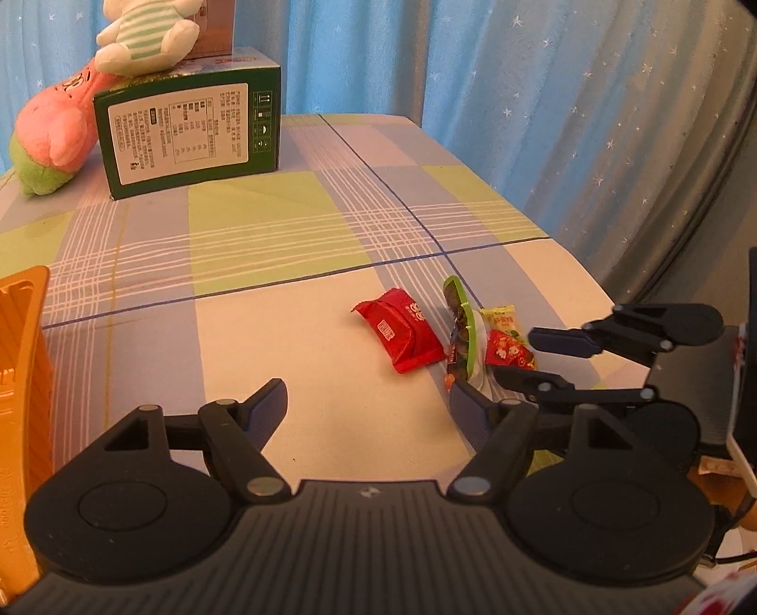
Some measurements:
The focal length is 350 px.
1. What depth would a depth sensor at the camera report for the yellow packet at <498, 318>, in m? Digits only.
0.266
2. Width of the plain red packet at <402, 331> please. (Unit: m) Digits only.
0.033
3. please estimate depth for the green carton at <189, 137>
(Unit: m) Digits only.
0.308
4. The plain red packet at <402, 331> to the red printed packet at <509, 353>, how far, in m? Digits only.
0.079
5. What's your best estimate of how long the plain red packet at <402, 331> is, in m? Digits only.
0.057
